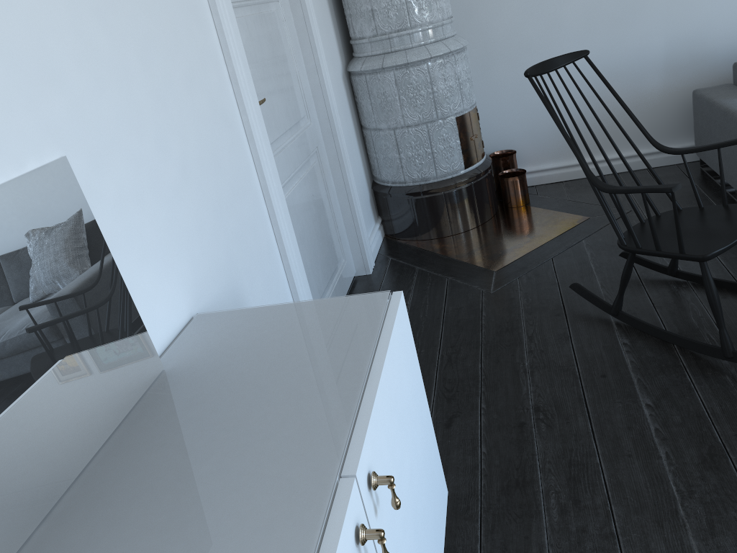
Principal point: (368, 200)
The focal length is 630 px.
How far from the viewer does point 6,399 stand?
1004 mm

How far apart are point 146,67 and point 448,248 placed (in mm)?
2243

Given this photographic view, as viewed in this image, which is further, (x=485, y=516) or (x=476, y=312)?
(x=476, y=312)

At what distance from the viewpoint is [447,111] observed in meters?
3.52

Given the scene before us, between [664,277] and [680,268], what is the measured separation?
0.10 metres

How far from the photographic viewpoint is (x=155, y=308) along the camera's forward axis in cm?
149

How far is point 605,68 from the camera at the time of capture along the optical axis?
388 centimetres

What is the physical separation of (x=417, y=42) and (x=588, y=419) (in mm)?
2135

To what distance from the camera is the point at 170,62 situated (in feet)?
5.69

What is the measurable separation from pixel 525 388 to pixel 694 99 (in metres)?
2.34

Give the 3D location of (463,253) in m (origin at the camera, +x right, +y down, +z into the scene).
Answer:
(0.51, 0.28, 3.42)

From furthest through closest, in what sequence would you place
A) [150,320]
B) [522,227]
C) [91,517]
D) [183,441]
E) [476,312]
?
[183,441] → [91,517] → [522,227] → [476,312] → [150,320]

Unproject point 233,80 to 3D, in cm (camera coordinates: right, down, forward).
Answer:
(-45, -40, 209)

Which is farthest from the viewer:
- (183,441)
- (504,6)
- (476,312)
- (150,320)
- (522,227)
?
(183,441)

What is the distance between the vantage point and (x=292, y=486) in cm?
901

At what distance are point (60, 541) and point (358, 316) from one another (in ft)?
16.9

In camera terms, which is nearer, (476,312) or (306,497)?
(476,312)

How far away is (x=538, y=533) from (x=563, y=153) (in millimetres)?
2835

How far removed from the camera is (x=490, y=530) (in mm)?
1702

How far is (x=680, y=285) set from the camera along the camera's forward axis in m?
2.64

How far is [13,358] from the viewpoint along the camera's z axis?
3.39 ft

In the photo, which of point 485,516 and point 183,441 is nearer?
point 485,516

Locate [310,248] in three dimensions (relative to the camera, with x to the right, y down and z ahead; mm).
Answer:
(-254, 210, 2780)
